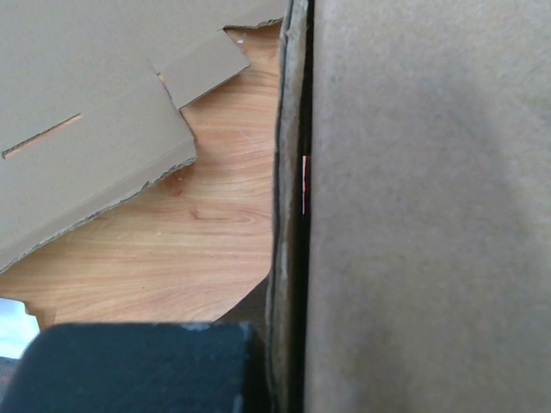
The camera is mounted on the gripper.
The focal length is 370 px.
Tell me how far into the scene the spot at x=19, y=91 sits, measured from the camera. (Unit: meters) 0.283 meters.
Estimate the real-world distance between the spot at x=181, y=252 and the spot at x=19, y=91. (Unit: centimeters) 17.2 centimeters.
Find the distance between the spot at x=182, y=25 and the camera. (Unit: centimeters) 28.4 centimeters.
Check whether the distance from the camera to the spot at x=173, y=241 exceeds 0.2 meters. Yes.
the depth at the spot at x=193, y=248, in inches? 9.7 inches.
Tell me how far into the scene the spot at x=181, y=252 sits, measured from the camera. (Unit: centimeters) 24.6 centimeters.
